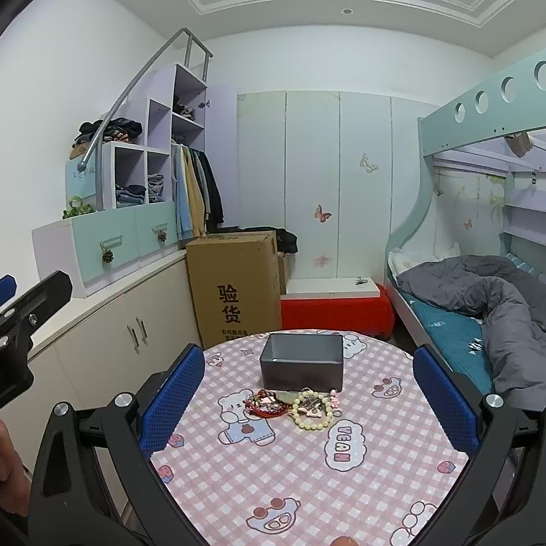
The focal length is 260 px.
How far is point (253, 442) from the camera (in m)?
0.32
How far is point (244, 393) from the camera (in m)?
0.42
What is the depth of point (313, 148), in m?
1.73
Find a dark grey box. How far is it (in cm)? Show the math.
Pixel: (323, 364)
Endpoints: (260, 362), (343, 363)
Span in pixels = √((343 − 260)² + (363 − 362)²) = 83 px
Physical span ≈ 13.9 cm
Distance = focal length × physical span ÷ span in pixels = 260 × 13.9 ÷ 83 = 43.5 cm
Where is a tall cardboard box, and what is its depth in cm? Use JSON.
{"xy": [234, 281], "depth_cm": 128.1}
